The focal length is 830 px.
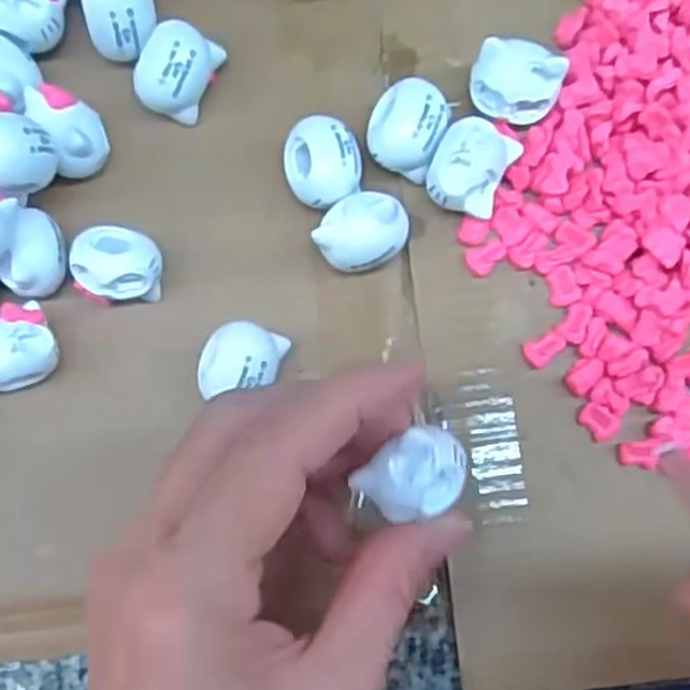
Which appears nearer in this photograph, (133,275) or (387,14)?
(133,275)

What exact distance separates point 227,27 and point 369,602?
0.185 m

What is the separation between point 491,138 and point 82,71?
12.8cm

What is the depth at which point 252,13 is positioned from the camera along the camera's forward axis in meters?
0.274

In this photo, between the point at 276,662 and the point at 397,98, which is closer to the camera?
the point at 276,662

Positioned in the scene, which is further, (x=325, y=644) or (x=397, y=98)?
(x=397, y=98)

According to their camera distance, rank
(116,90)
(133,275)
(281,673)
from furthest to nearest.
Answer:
(116,90)
(133,275)
(281,673)

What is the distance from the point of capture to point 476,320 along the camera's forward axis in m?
0.254

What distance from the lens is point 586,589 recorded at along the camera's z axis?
0.243m

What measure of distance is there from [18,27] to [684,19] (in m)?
0.198

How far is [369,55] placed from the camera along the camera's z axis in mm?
271

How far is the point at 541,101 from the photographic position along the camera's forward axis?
0.825 ft

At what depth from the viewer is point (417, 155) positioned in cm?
24.8

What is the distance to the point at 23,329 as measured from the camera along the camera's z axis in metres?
0.239

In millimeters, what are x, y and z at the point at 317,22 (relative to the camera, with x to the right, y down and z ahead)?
(-9, -100, 273)

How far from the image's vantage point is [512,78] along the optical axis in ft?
0.821

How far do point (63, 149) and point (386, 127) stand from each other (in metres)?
0.094

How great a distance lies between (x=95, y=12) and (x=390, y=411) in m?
0.154

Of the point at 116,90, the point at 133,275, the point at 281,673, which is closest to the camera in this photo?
the point at 281,673

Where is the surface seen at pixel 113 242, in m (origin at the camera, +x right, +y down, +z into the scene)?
(-0.067, -0.029, 0.243)

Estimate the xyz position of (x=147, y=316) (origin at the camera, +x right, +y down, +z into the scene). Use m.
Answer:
(-0.061, -0.008, 0.257)

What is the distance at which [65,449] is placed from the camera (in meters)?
0.250

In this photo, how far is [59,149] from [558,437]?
169 mm
